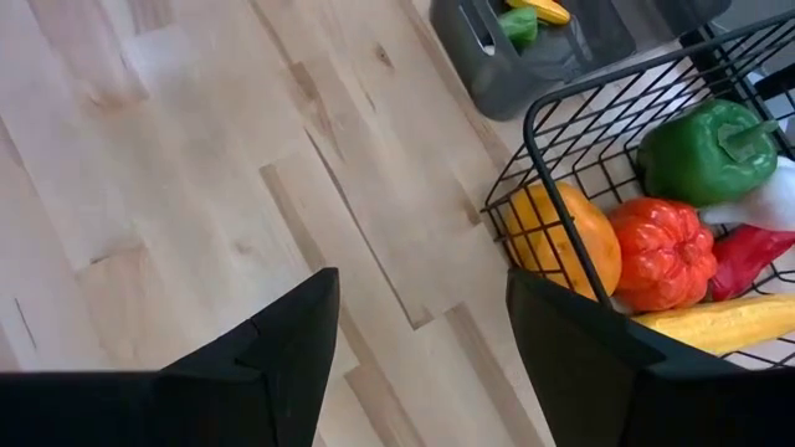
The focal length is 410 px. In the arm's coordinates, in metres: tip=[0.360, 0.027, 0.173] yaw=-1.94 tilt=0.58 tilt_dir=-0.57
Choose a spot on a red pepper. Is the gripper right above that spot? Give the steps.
Red pepper: pixel (752, 253)
Going straight down, the gripper lands at: (376, 300)
Error right in the picture ≈ 0.288 m
Error up in the picture ≈ 0.034 m
Picture right, in the arm's axes = (cos(yaw), sin(yaw)) = (cos(-1.94), sin(-1.94)) = (-0.361, -0.933)
Picture up, in the arm's axes = (-sin(yaw), cos(yaw)) = (0.933, -0.361)
Move = error right × picture right + error up × picture up = 0.288 × (-0.361, -0.933) + 0.034 × (0.933, -0.361) = (-0.072, -0.281) m
New position = tip + move = (0.360, 0.027) + (-0.072, -0.281) = (0.288, -0.254) m
Distance to move = √((-0.072)² + (-0.281)²) = 0.290 m
Lined up (within 0.02 m)? 0.290 ≥ 0.02, so no
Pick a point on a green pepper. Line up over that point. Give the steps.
Green pepper: pixel (708, 149)
Going straight down, the gripper lands at: (376, 300)
Error right in the picture ≈ 0.224 m
Error up in the picture ≈ 0.101 m
Picture right, in the arm's axes = (cos(yaw), sin(yaw)) = (cos(-1.94), sin(-1.94)) = (-0.361, -0.933)
Picture up, in the arm's axes = (-sin(yaw), cos(yaw)) = (0.933, -0.361)
Move = error right × picture right + error up × picture up = 0.224 × (-0.361, -0.933) + 0.101 × (0.933, -0.361) = (0.013, -0.245) m
New position = tip + move = (0.360, 0.027) + (0.013, -0.245) = (0.373, -0.218) m
Distance to move = √(0.013² + (-0.245)²) = 0.245 m
Lined up before the move (within 0.02 m)? 0.245 ≥ 0.02, so no
